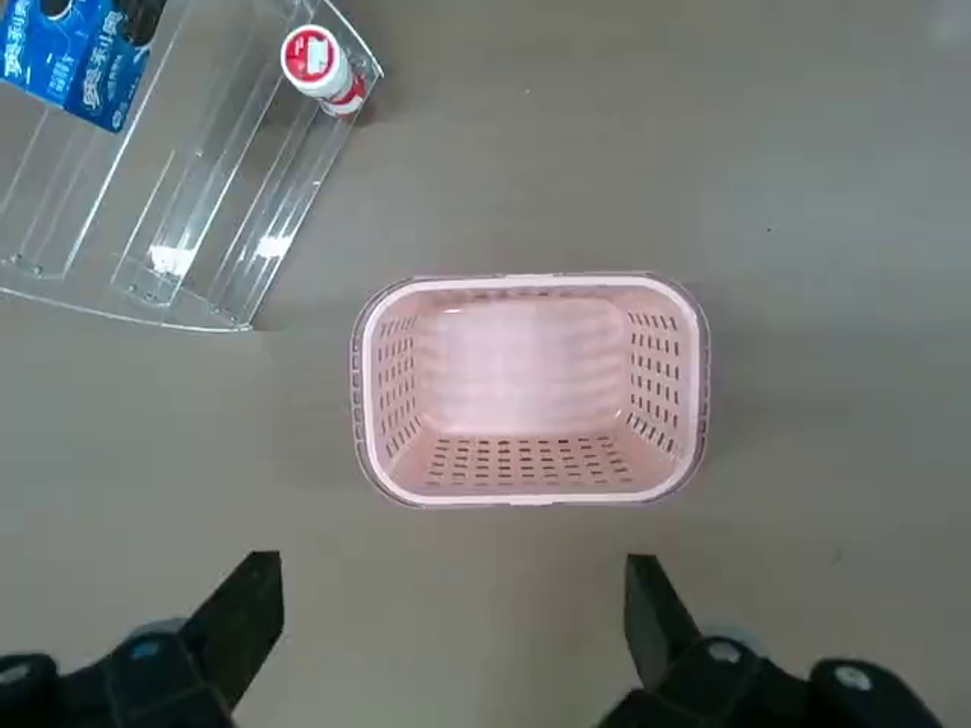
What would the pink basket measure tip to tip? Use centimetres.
Roughly 29.8 cm.
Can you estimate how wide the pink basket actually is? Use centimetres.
Around 19.7 cm, I'd say.
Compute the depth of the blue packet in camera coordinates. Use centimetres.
The depth is 38.0 cm.
